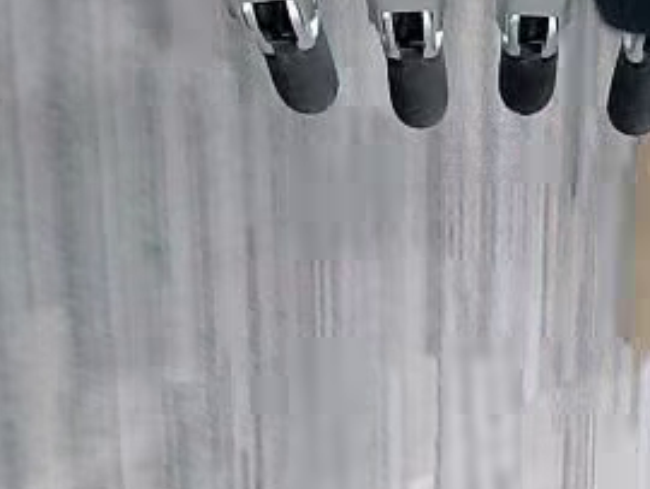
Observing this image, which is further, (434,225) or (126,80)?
(434,225)

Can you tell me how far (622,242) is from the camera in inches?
38.18

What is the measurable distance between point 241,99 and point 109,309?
19.1 cm

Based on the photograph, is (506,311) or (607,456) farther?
(607,456)

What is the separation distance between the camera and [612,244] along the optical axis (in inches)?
37.76

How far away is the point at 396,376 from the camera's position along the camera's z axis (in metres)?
0.776

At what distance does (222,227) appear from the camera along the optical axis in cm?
63.9

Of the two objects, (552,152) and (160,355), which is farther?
(552,152)

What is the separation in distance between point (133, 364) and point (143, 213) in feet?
0.385

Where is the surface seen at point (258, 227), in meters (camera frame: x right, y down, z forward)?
(-0.053, -0.014, 0.657)

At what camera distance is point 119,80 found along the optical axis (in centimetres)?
57.8

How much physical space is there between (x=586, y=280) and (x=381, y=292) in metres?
0.338

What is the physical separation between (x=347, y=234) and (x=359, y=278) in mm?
46

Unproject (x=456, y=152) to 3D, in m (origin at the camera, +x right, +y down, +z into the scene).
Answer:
(0.136, -0.095, 0.773)

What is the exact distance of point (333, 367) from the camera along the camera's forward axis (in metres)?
0.728

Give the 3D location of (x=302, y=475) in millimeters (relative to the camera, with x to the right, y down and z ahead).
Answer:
(-20, 220, 726)

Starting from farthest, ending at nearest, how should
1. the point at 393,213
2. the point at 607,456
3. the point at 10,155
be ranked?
the point at 607,456 → the point at 393,213 → the point at 10,155

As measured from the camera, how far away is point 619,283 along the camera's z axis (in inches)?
38.67

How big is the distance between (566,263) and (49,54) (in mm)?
618

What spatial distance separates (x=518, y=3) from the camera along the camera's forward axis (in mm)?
153

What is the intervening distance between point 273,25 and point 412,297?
63.1 cm

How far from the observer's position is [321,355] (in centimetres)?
71.6

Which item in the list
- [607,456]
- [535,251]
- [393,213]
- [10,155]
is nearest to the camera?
[10,155]
